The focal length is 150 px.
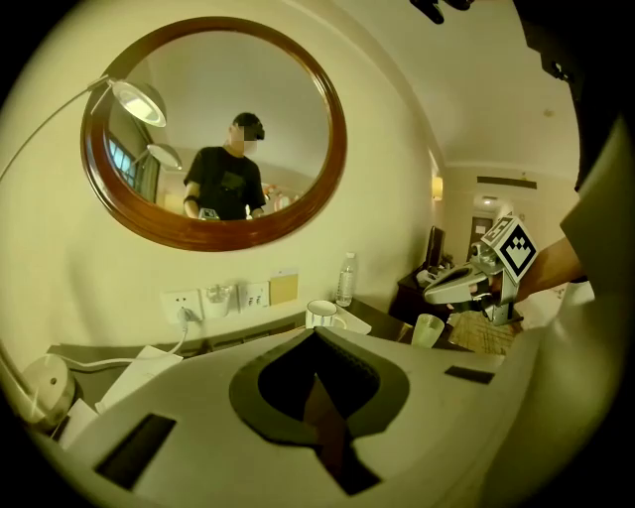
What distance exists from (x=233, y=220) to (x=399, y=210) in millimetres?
1034

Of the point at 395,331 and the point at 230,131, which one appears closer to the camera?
the point at 230,131

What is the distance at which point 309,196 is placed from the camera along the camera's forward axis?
1.455 ft

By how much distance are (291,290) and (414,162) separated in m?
1.48

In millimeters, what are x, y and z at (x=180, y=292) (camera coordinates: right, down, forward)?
(-314, 96, 283)

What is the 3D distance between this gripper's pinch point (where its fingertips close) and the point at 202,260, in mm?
340

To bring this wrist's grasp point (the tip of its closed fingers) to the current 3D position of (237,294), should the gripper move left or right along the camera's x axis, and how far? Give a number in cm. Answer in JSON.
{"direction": "left", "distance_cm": 21.0}

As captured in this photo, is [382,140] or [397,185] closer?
[382,140]

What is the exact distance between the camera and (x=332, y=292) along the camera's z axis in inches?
24.60

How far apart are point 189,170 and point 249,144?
16.0 cm

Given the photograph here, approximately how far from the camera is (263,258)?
413 millimetres

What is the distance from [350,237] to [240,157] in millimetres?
502

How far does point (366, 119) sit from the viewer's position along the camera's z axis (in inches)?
23.02

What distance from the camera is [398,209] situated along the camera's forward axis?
3.075 ft

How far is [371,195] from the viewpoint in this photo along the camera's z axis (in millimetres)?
694

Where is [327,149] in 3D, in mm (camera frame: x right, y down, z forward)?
(55, -366, 475)

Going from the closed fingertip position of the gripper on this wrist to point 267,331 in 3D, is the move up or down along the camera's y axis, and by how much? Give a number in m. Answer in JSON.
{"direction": "down", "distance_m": 0.206}

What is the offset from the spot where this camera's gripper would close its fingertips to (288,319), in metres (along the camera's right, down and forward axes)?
(-0.092, 0.185, 0.383)

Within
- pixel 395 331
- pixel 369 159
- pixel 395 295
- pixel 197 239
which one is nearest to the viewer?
pixel 197 239

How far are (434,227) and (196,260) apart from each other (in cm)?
157.2

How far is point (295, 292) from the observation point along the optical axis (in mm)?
502

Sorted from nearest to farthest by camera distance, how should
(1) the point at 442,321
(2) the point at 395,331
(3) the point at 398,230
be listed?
(1) the point at 442,321 → (2) the point at 395,331 → (3) the point at 398,230

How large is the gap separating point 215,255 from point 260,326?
262 millimetres

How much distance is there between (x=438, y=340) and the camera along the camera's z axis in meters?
0.36

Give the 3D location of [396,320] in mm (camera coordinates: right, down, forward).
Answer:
(314, 260, 491)

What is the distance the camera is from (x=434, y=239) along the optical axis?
115.3 cm

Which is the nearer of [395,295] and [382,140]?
[382,140]
